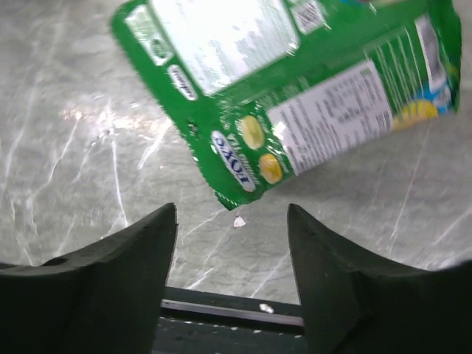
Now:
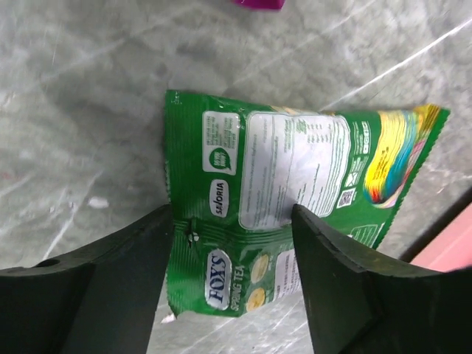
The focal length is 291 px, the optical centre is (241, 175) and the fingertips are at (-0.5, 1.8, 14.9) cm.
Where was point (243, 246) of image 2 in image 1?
[220, 115]
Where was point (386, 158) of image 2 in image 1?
out of view
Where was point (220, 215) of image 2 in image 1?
[193, 98]
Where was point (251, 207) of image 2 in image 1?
[200, 74]
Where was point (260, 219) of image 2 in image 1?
[215, 81]
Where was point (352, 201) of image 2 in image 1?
[323, 15]
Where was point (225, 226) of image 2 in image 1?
[201, 104]
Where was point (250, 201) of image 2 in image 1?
[195, 69]
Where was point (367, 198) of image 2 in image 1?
[348, 2]
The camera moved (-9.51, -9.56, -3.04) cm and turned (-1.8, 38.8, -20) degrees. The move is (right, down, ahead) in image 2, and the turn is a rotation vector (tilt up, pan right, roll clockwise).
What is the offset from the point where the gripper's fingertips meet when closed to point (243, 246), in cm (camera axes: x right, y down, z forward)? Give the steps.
In image 1: (220, 115)
Lens distortion: small
With the camera's turn undone = (220, 115) rotated by (1.8, -38.8, 20) degrees = (12, 37)
Disparity in x = 12 - 243 = -231 px
Pixels from centre = 12 - 241 = -229 px
Depth = (focal length * move right - pixels from centre * move ahead) / disparity = (291 * (-9.51) - (-229) * (-3.04)) / (-231) = (-2767.41 - 696.16) / (-231) = -3463.57 / (-231) = 15.0 cm
Right of the camera = (x - centre x) * depth / focal length = (243 - 241) * 15.0 / 291 = 0.1 cm
Down from the camera = (y - centre y) * depth / focal length = (246 - 175) * 15.0 / 291 = 3.7 cm
From the fingertips = (right, down, depth) - fingertips = (0.1, 3.7, 15.0) - (-0.5, 1.8, 14.9) = (0.6, 1.9, 0.1) cm
Between the fingers? maybe
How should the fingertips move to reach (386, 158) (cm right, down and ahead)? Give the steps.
In image 1: out of view, so can't triangulate
Depth ~ 16.4 cm
Right of the camera = (x - centre x) * depth / focal length = (386 - 241) * 16.4 / 291 = 8.2 cm
Down from the camera = (y - centre y) * depth / focal length = (158 - 175) * 16.4 / 291 = -1.0 cm
From the fingertips = (right, down, depth) - fingertips = (8.2, -1.0, 16.4) - (-0.5, 1.8, 14.9) = (8.7, -2.8, 1.5) cm
Between the fingers? no
